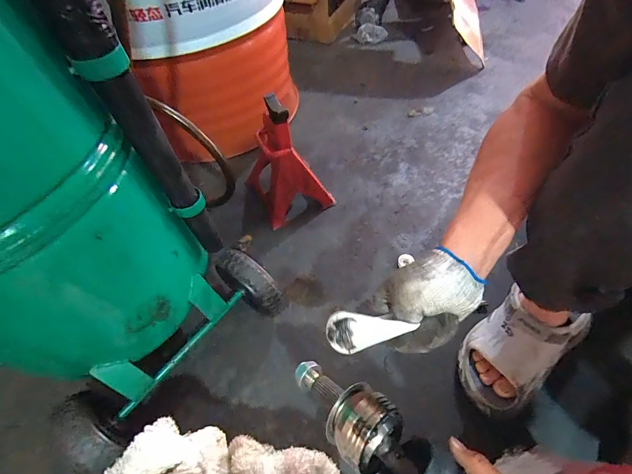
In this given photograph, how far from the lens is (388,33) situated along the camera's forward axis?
134.6cm

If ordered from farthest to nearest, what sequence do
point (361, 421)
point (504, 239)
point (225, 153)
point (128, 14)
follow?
point (225, 153)
point (128, 14)
point (504, 239)
point (361, 421)

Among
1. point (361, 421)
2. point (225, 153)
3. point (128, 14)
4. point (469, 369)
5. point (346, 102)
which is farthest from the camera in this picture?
point (346, 102)

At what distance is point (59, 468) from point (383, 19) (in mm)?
1689

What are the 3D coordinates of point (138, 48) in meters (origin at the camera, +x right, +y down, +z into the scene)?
(-0.382, -0.405, 0.678)

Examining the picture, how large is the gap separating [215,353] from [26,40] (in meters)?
0.54

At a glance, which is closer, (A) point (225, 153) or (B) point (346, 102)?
(A) point (225, 153)

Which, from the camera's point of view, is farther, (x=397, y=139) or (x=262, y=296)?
(x=397, y=139)

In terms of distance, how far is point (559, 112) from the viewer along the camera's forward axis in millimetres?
326

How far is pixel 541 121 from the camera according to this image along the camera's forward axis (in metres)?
0.33

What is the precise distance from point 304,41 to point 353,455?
4.682 ft

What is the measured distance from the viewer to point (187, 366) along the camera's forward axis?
61.0cm

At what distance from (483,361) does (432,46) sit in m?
1.36

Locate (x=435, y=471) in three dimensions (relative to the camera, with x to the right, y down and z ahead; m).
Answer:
(0.103, 0.203, 0.272)

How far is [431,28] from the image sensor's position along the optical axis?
1402mm

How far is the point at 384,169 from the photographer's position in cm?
88.6

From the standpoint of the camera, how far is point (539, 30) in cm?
130.0

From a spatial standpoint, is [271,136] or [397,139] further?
[397,139]

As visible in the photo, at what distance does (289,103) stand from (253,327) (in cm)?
70.6

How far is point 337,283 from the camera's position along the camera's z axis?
69.8cm

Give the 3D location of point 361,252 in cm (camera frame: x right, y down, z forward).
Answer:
(10.7, 3.6, 73.6)

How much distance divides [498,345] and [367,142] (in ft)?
2.13

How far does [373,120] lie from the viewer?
1.01m
